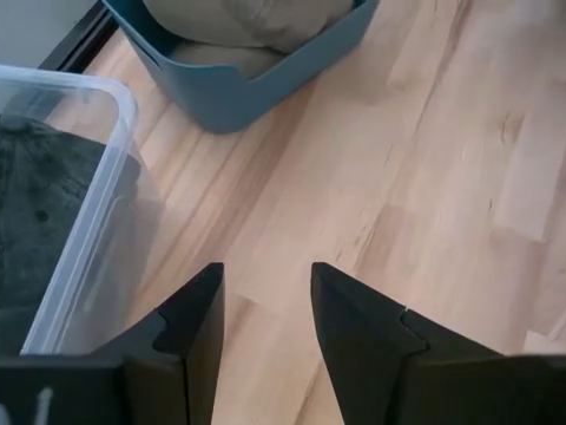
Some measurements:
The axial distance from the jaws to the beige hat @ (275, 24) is 270mm.
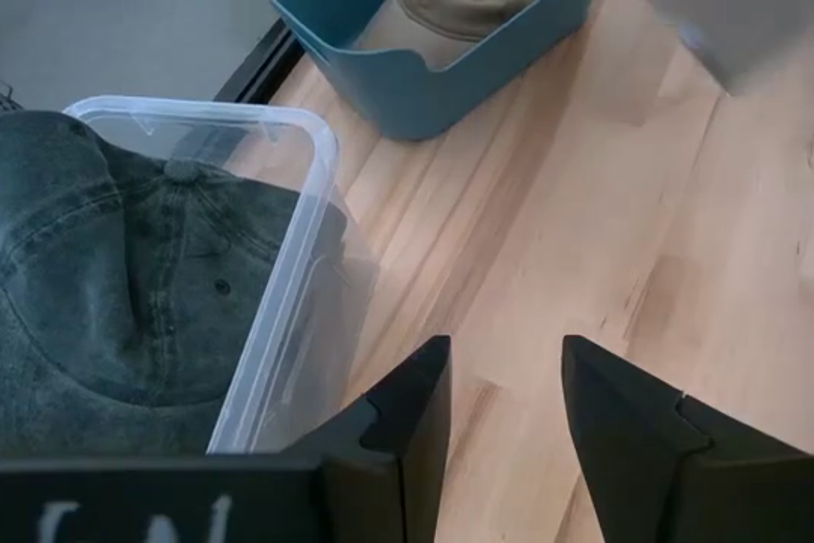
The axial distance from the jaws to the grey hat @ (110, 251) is 115mm.
